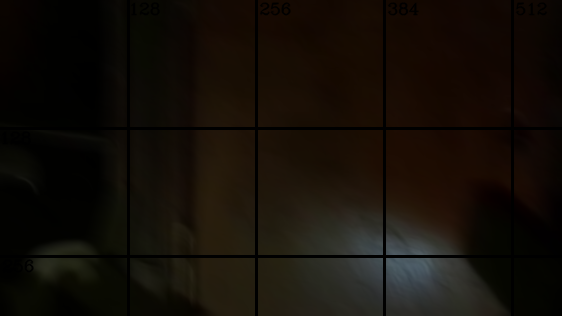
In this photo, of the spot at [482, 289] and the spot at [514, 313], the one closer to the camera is the spot at [514, 313].
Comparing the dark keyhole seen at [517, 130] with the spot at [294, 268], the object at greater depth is the spot at [294, 268].
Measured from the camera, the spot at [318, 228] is 25 centimeters away.
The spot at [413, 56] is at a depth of 22 centimeters.
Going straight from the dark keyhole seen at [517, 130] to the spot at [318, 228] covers 8 centimeters.
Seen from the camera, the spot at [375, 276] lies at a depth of 24 centimeters.
